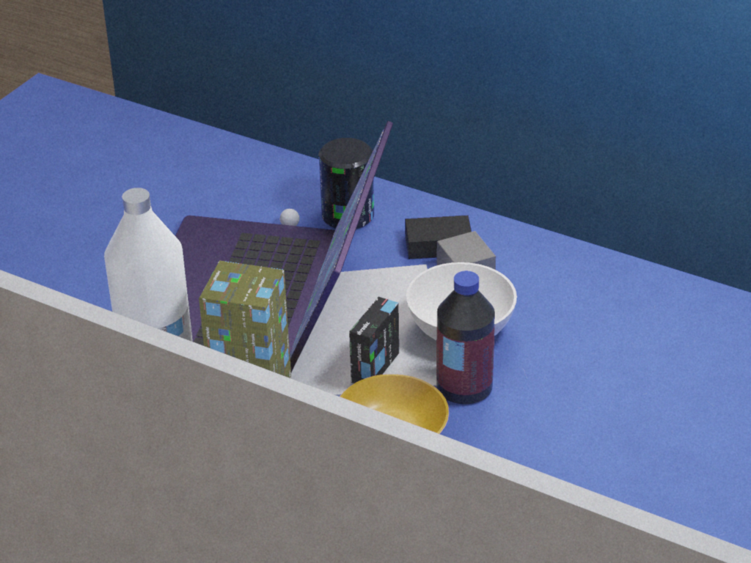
the box seen at (374, 340) depth (meters): 2.0
sensor-to-can seen at (343, 179) distance (meters): 2.3
the ball seen at (290, 217) depth from viewpoint (meters): 2.3
